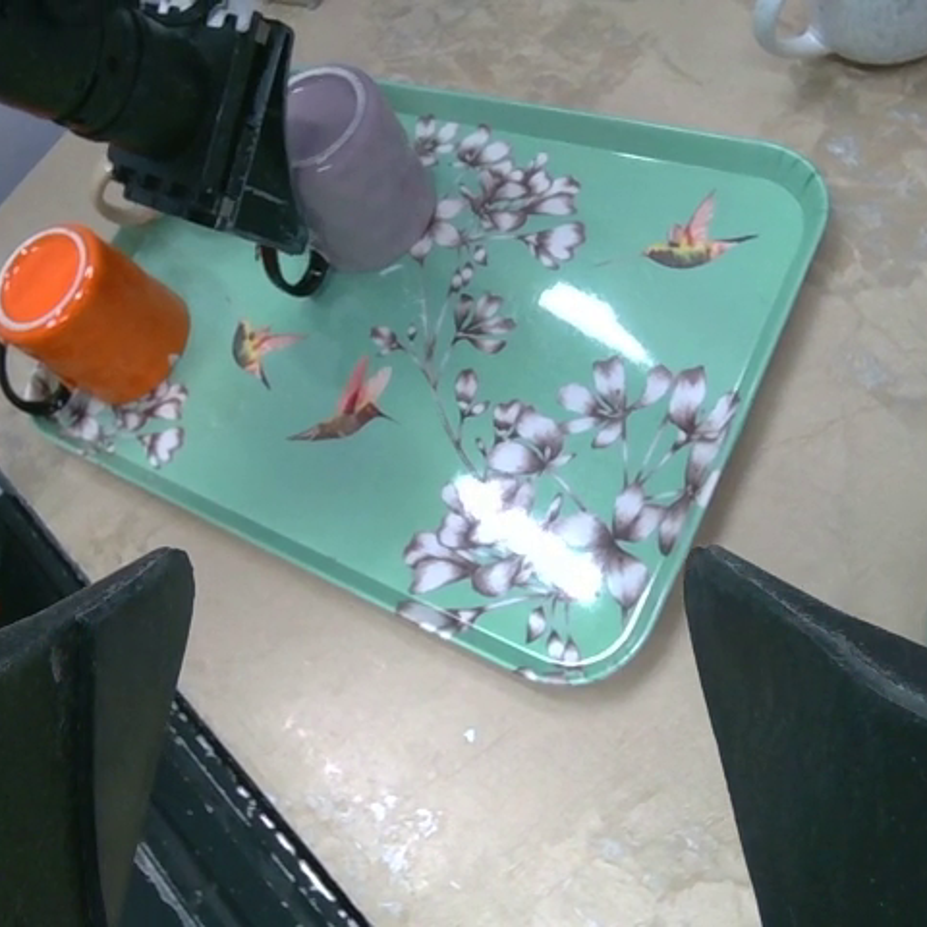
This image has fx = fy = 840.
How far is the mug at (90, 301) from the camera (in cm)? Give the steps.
Physical size ≈ 10.6 cm
Edge pixels: (87, 229), (94, 397)
Size in the image = √((94 − 87)² + (397 − 229)²) = 168 px
Depth = focal length × physical size ÷ size in the image = 840 × 10.6 ÷ 168 = 53.0 cm
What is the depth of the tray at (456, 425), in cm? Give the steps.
Physical size ≈ 30.9 cm
Edge pixels: (322, 575), (528, 104)
Size in the image = √((528 − 322)² + (575 − 104)²) = 514 px
Depth = focal length × physical size ÷ size in the image = 840 × 30.9 ÷ 514 = 50.5 cm
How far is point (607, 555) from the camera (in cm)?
41.2
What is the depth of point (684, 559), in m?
0.39
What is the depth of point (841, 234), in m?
0.43
